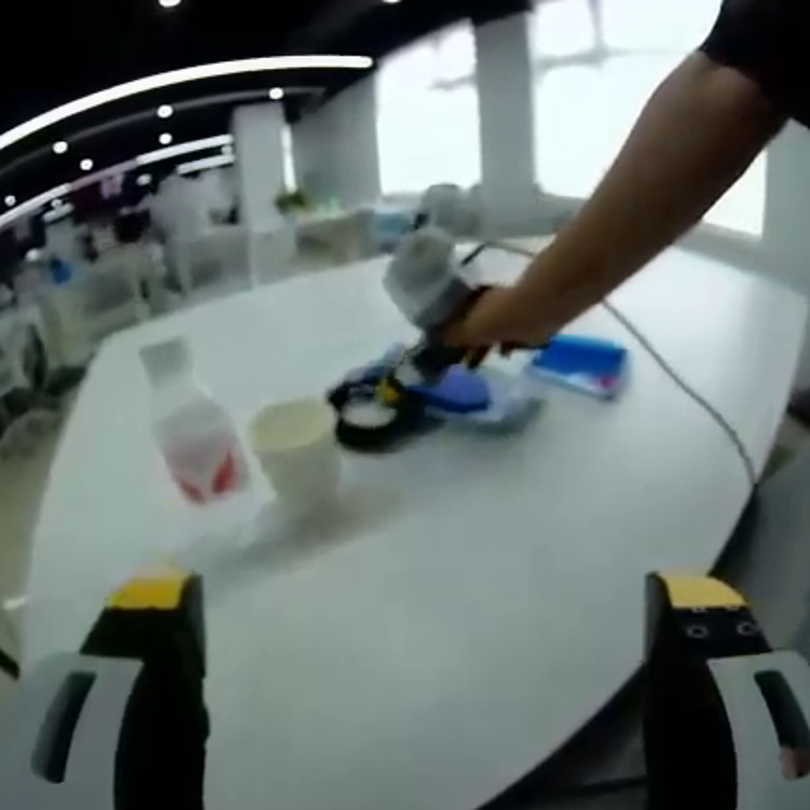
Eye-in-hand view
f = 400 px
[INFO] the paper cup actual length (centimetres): 9
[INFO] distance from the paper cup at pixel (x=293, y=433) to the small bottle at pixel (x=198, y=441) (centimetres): 8
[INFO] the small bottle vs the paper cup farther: paper cup
